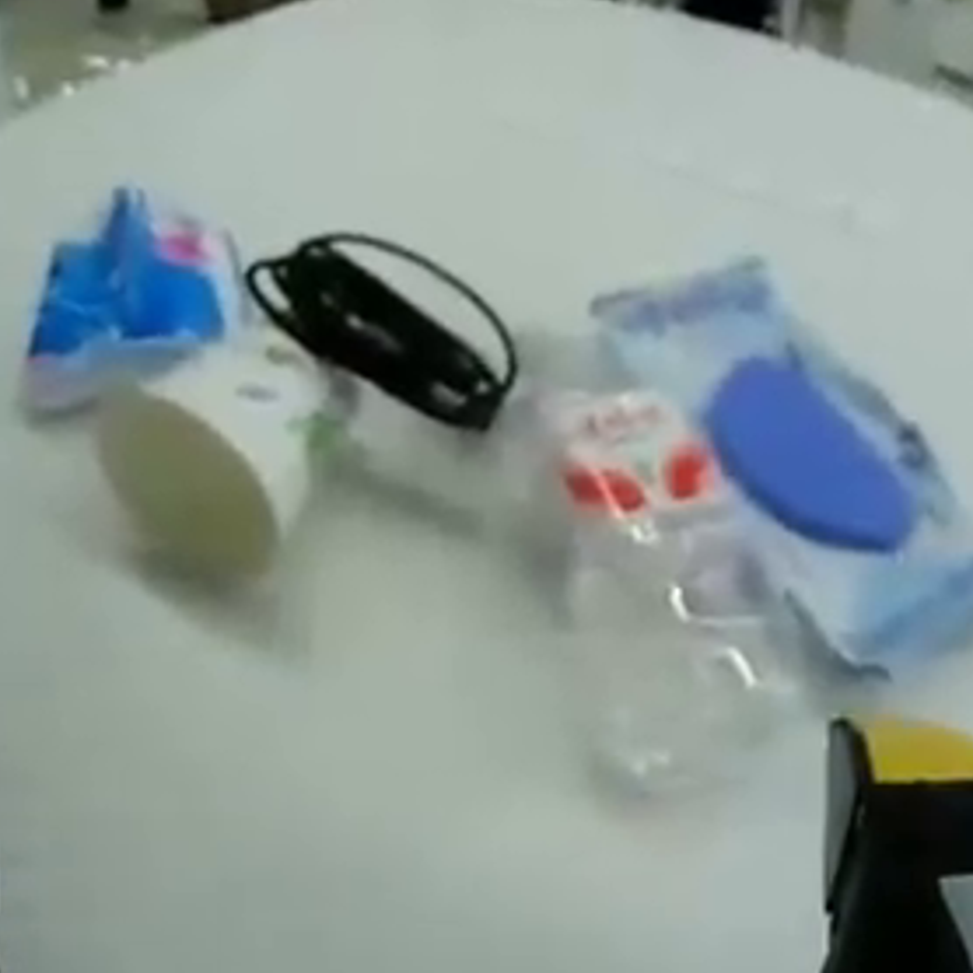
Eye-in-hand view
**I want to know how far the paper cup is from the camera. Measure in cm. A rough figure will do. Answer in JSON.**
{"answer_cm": 21}

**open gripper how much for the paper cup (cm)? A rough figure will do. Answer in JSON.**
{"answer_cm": 8}

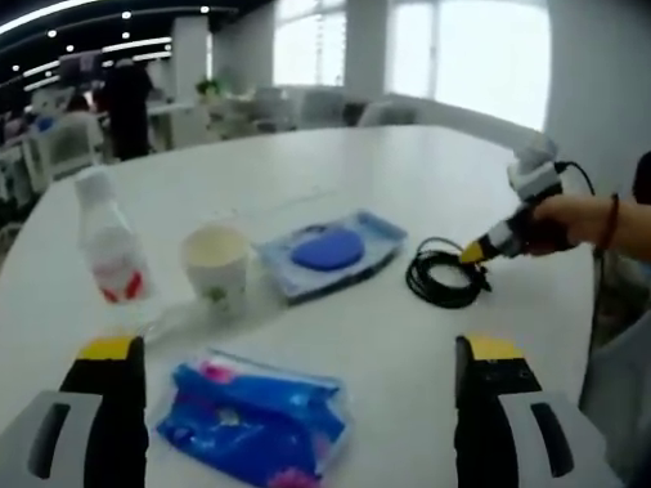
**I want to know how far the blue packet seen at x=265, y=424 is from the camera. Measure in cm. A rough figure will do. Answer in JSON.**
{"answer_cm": 16}

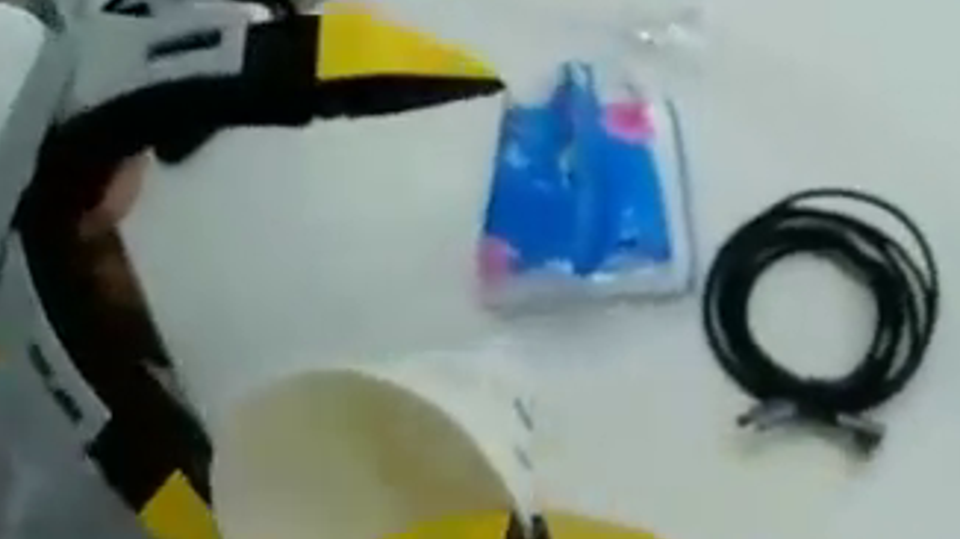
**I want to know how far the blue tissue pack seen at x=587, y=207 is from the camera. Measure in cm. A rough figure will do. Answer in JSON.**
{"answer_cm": 29}

